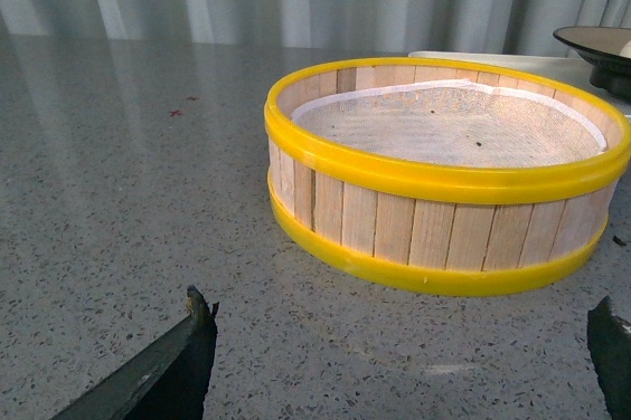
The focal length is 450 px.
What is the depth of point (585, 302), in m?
0.224
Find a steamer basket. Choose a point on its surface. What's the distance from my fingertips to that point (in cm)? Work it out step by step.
Where the fingertips would meet: pixel (396, 324), depth ~ 10.2 cm
Steamer basket: pixel (404, 223), depth ~ 20.7 cm
Forward = object depth - fingertip depth = 20.7 - 10.2 = 10.5 cm
Right of the fingertips ~ 1.3 cm
Down from the fingertips ~ -2.4 cm
Total distance = sqrt(forward**2 + right**2 + down**2) = sqrt(10.5**2 + 1.3**2 + (-2.4)**2) = 10.8 cm
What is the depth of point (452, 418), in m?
0.165
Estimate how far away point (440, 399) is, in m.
0.172
